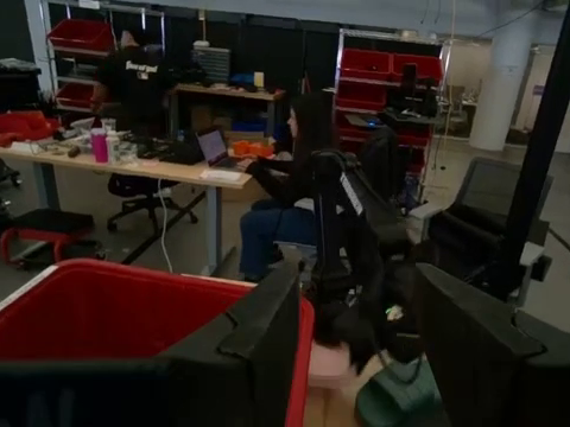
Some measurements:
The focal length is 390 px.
Operator: Estimate depth: the spot at pixel [428, 374].
A. 37 cm
B. 71 cm
C. 134 cm
D. 20 cm
Robot: B.
Operator: Looking at this photo, is the spot at pixel [377, 285] or the spot at pixel [472, 42] farther from where the picture was taken?
A. the spot at pixel [377, 285]
B. the spot at pixel [472, 42]
Robot: B.
Operator: For this image, determine the depth of the spot at pixel [194, 96].
A. 1069 cm
B. 504 cm
Robot: B.
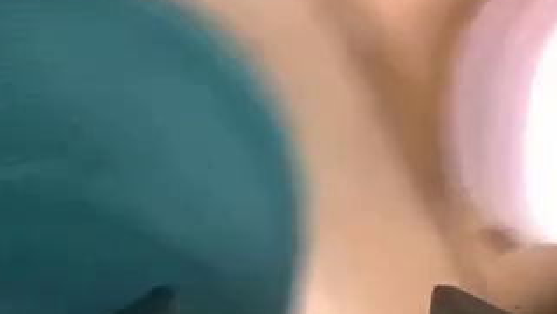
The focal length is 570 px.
Operator: Estimate depth: the spot at pixel [467, 95].
A. 9 cm
B. 5 cm
C. 16 cm
Robot: C.
Operator: For this image, determine the depth of the spot at pixel [201, 95].
A. 5 cm
B. 14 cm
C. 8 cm
Robot: B.
